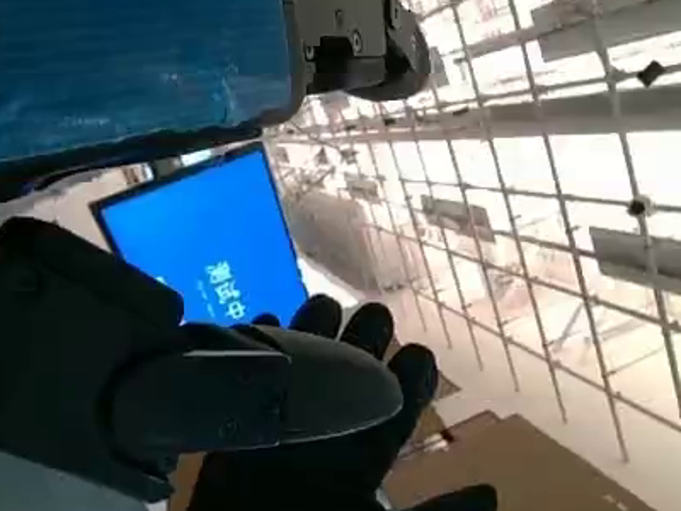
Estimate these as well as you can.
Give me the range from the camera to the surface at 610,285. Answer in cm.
381.6 centimetres

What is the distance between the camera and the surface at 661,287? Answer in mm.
3430 millimetres

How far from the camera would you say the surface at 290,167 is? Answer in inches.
239.6 inches

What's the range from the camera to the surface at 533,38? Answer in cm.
356.9 centimetres

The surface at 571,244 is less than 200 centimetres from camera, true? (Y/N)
N

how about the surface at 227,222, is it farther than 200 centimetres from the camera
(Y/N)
N

